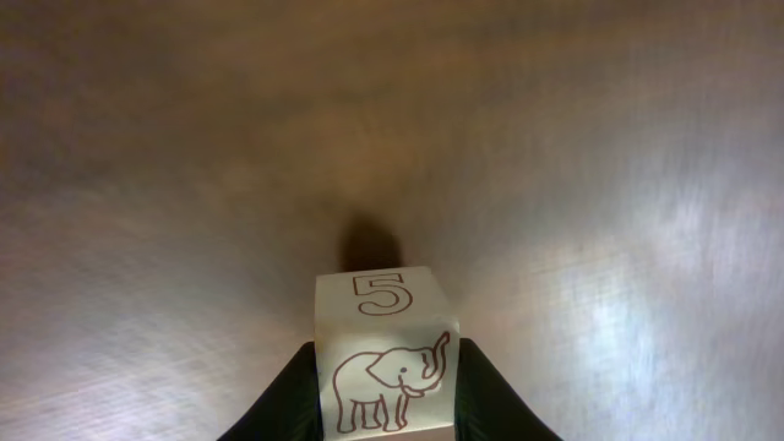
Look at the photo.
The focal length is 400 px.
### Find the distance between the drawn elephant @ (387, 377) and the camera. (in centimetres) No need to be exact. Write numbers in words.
Nine centimetres.

